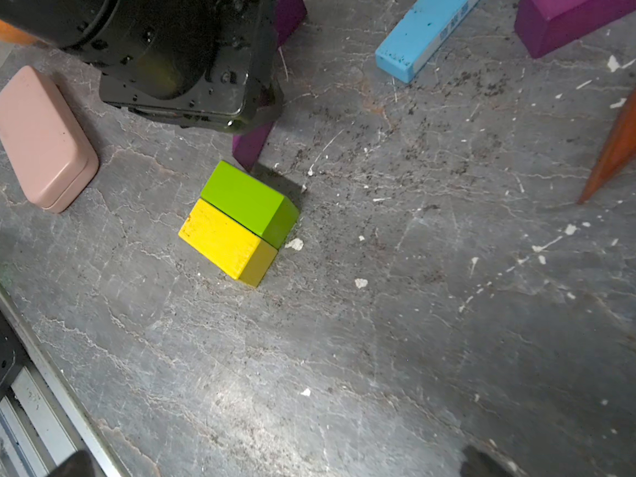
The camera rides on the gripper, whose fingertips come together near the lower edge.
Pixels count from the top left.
The approach-axis offset between the TCP and the pink case at [49, 149] is 11.0 inches.
Measured left/right from the fingertips, the yellow brick at [210, 232] sits 2.0 inches to the left.
In the left-right direction, the pink case at [49, 149] is displaced from the claw by 8.6 inches to the left.
The sideways and vertical offset from the gripper's axis to the green brick at [261, 209] is 0.7 inches to the left and 0.3 inches up.
From the hand camera's perspective, the pink case at [49, 149] is offset from the gripper centerline by 0.7 inches up.
